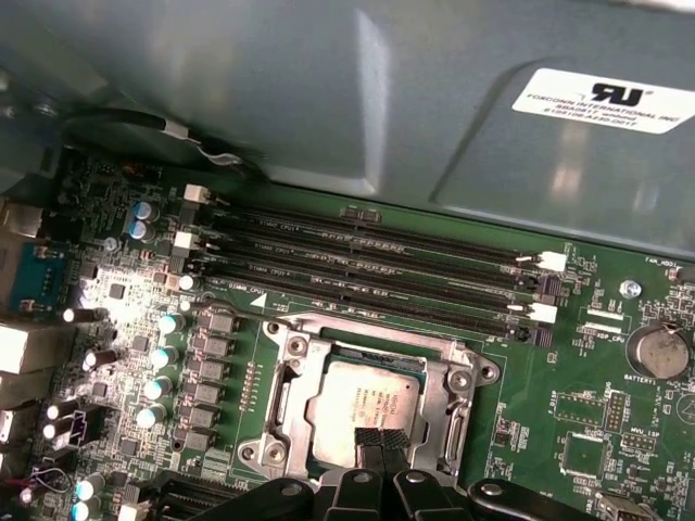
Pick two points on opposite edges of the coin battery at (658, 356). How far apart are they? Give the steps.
Actual span ≈ 2.4 cm
Endpoints: (658, 320), (658, 379)
Span in the image = 379 - 320 = 59 px
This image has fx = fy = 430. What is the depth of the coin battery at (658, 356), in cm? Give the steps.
Distance = focal length · actual span / span in the image = 430 · 2.4 / 59 = 17.5 cm
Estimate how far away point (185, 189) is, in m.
0.195
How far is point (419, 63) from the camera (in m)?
0.078
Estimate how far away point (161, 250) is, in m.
0.195
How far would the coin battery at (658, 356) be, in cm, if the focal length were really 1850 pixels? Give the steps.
Distance = focal length · actual span / span in the image = 1850 · 2.4 / 59 = 75.3 cm
